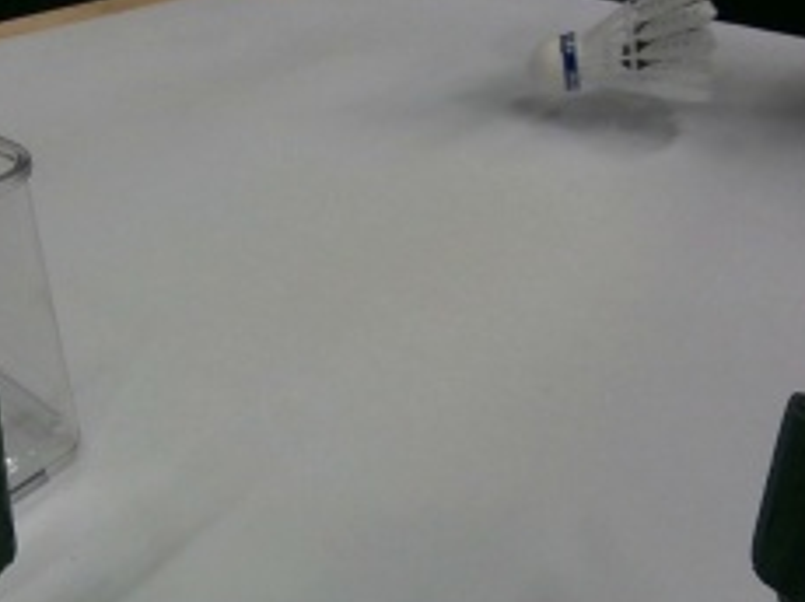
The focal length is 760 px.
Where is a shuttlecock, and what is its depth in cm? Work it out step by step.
Position in the image: (628, 50)
Edges: (565, 35), (712, 35)
Span in the image = 712 − 565 = 147 px
True span ≈ 6.3 cm
Distance from the camera = focal length × true span ÷ span in the image = 760 × 6.3 ÷ 147 = 32.6 cm
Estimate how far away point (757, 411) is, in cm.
22.0
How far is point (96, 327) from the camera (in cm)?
23.7
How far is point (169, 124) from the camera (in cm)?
35.6
